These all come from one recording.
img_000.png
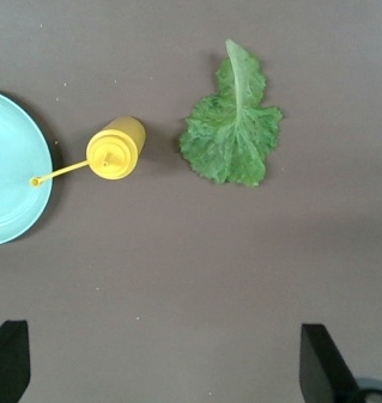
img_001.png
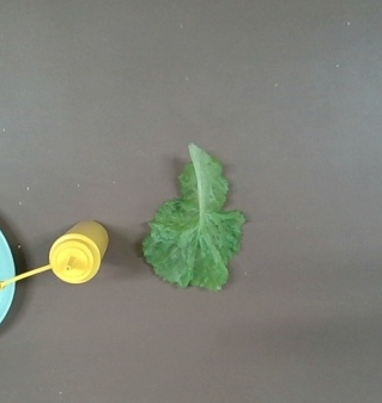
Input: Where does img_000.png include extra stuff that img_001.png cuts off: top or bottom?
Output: Bottom
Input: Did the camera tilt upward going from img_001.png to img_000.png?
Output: No
